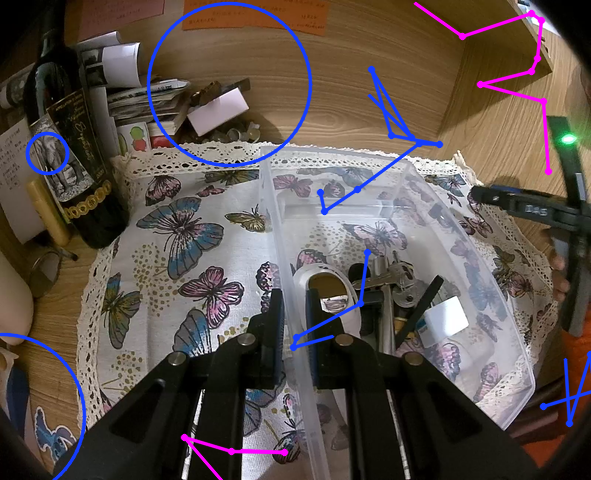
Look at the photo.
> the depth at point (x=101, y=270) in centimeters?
16.4 centimetres
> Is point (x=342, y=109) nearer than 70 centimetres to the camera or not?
yep
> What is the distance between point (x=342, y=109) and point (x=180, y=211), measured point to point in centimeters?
31.3 centimetres
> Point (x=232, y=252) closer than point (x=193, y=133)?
yep
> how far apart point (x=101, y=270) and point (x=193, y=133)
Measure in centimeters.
19.5 centimetres
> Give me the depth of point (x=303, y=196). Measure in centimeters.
24.0 centimetres
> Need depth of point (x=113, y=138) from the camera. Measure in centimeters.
16.5 centimetres
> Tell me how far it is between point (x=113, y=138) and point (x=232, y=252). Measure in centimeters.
18.4 centimetres
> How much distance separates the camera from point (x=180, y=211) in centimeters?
21.5 centimetres
